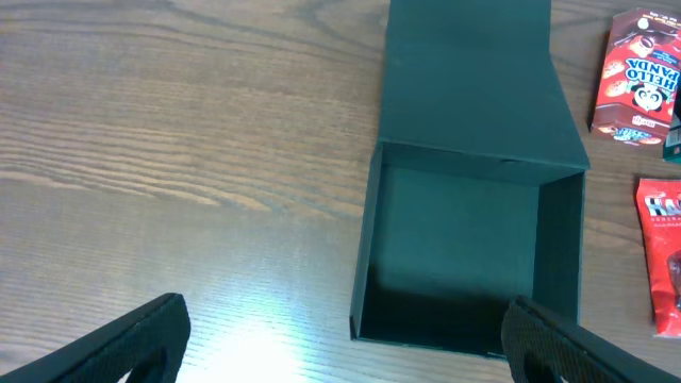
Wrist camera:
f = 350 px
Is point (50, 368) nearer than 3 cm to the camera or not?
No.
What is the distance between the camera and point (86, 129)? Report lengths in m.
Roughly 0.410 m.
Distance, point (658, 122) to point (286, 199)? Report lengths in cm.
Roughly 41.0 cm.
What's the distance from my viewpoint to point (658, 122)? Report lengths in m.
Roughly 0.365 m.
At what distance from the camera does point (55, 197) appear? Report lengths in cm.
Roughly 39.8 cm.
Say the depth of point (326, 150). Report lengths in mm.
Roughly 405 mm.
